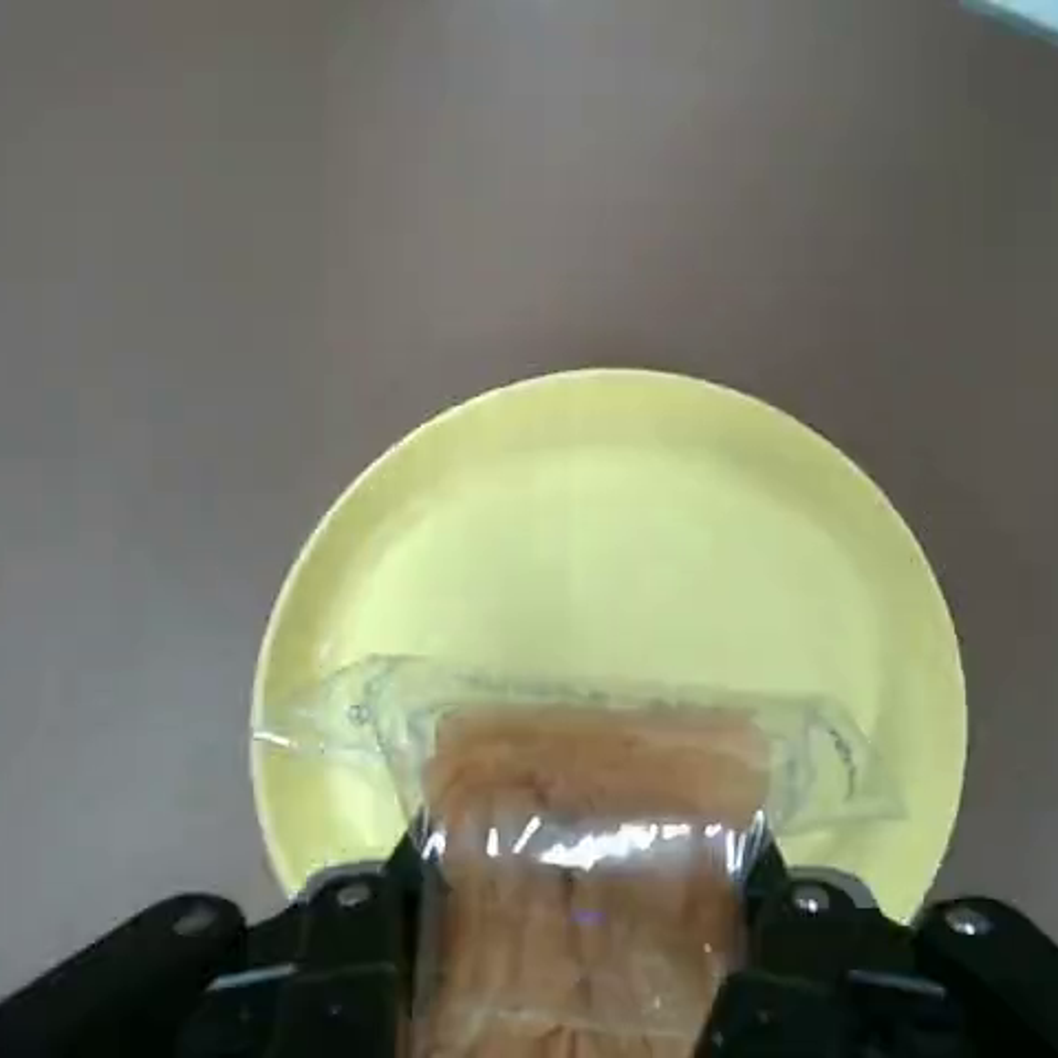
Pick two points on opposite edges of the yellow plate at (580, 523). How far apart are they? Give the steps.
True size ≈ 17.4 cm
Edge pixels: (334, 509), (961, 697)
Size in the image = √((961 - 334)² + (697 - 509)²) = 655 px
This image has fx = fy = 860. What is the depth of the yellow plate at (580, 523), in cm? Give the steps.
Distance from the camera = focal length · true size / size in the image = 860 · 17.4 / 655 = 22.8 cm
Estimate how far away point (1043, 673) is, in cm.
25.2
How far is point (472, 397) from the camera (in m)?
0.245
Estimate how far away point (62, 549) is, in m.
0.231
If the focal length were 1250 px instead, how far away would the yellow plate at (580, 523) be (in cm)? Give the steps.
Distance from the camera = focal length · true size / size in the image = 1250 · 17.4 / 655 = 33.2 cm
